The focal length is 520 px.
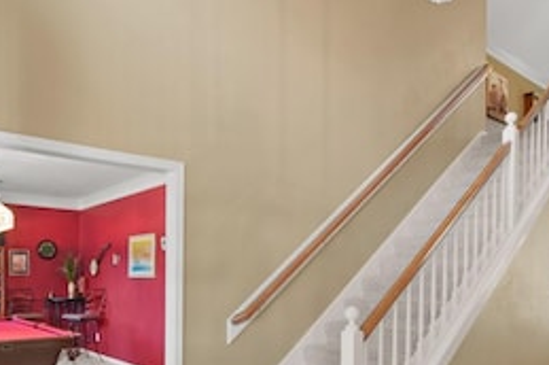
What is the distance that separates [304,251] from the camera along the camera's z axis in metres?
4.01

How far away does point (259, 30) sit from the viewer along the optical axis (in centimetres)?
422

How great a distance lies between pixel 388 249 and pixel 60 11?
10.8 ft

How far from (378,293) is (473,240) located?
97cm

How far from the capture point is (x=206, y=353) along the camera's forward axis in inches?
135

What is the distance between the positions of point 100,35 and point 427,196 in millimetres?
3539

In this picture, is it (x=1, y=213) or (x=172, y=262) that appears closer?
(x=172, y=262)

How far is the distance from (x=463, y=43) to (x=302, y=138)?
2925mm

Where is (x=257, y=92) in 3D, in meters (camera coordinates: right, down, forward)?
(-0.15, -0.63, 4.10)

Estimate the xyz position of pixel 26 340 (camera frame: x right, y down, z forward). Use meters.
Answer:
(-2.15, 1.36, 4.13)

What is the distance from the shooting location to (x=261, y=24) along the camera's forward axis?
4.25 m

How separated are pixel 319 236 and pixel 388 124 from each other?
62.9 inches

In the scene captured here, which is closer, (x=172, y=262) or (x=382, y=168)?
(x=172, y=262)

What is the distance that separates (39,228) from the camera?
8.57 meters

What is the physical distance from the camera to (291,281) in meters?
4.01

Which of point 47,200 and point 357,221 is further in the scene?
point 47,200

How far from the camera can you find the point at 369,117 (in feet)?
16.5

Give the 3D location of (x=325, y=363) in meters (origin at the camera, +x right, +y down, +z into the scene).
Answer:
(0.38, 1.39, 3.83)

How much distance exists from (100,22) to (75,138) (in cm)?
76

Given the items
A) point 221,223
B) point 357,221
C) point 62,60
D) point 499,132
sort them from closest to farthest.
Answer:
point 62,60
point 221,223
point 357,221
point 499,132

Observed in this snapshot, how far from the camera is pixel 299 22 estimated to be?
14.9ft

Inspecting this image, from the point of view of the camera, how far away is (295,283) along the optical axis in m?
4.04

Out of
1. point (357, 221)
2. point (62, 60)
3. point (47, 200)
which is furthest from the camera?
point (47, 200)
